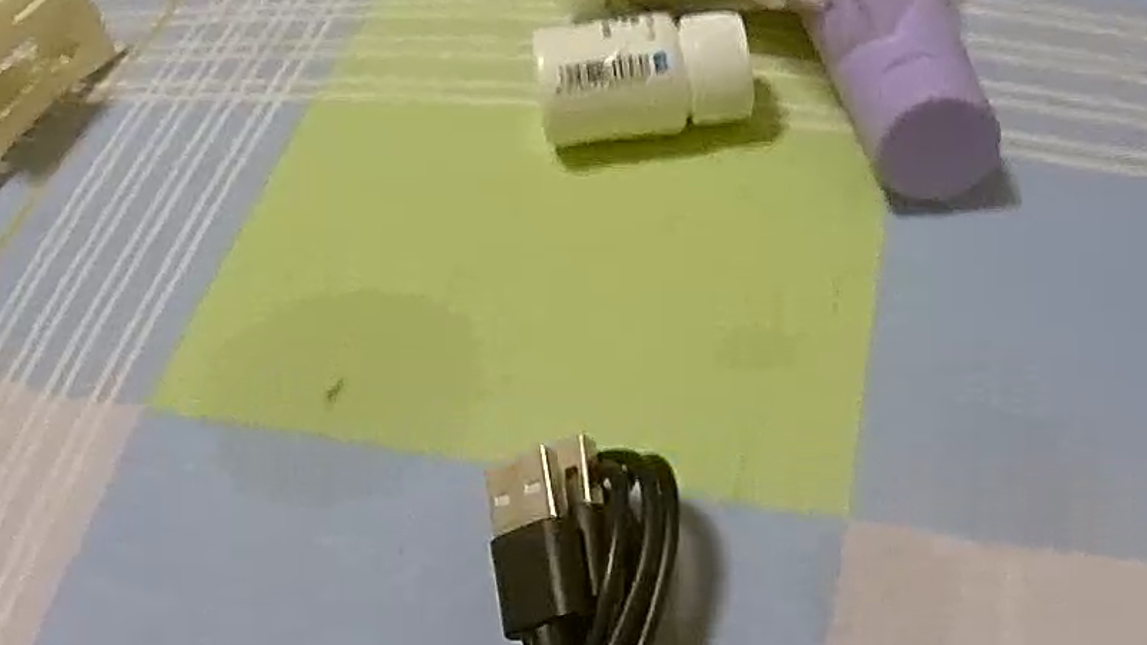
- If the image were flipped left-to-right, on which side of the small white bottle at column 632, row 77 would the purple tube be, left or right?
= left
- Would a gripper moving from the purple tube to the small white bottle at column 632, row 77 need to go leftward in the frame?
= yes
